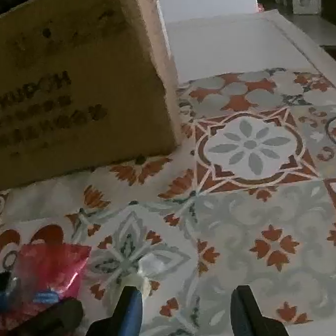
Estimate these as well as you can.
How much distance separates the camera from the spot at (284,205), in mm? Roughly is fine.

Its depth is about 188 mm.

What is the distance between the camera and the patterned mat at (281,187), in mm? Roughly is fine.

The camera is 199 mm from the patterned mat at (281,187).

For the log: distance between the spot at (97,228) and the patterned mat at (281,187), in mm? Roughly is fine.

They're about 132 mm apart.

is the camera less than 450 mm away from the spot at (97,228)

Yes.

